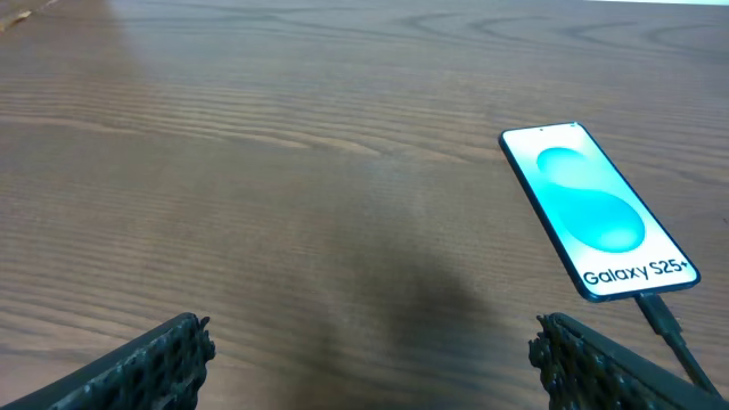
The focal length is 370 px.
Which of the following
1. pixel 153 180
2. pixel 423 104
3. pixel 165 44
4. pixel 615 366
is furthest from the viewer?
pixel 165 44

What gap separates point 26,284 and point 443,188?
11.60 inches

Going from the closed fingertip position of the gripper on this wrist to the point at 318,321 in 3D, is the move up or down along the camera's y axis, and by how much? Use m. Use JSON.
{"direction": "down", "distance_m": 0.036}

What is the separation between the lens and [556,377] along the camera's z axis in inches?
3.32

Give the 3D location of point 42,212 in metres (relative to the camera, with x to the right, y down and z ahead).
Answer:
(-0.249, 0.005, 0.281)

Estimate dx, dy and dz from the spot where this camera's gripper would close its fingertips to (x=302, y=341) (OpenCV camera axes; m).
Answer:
(-0.037, 0.045, 0.119)

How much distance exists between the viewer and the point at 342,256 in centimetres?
25.0

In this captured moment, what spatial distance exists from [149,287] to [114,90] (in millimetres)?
262

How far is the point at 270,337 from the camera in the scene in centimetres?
21.5

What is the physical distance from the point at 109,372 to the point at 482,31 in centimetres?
49.4

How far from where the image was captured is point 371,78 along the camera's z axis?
388 millimetres

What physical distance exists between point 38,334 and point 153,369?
212mm

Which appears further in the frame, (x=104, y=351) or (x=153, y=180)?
(x=153, y=180)

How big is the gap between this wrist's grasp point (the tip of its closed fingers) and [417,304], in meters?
0.138

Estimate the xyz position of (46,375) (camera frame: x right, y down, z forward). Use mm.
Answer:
(-179, 94, 204)

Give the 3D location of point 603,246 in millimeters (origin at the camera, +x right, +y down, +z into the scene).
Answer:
(155, 27, 241)

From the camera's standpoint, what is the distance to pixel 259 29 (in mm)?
467

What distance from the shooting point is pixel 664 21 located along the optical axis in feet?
1.505

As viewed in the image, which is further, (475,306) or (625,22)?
(625,22)

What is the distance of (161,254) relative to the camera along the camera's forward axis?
0.254 metres

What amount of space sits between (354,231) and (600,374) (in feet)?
0.659

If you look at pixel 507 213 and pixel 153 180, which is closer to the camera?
pixel 507 213

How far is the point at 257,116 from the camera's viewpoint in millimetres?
350

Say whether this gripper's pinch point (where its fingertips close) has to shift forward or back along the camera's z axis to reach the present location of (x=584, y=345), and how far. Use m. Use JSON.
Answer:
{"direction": "back", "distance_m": 0.018}

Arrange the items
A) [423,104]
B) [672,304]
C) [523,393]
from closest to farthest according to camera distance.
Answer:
[523,393]
[672,304]
[423,104]

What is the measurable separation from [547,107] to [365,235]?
0.225 meters

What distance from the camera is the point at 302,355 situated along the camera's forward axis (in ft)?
0.684
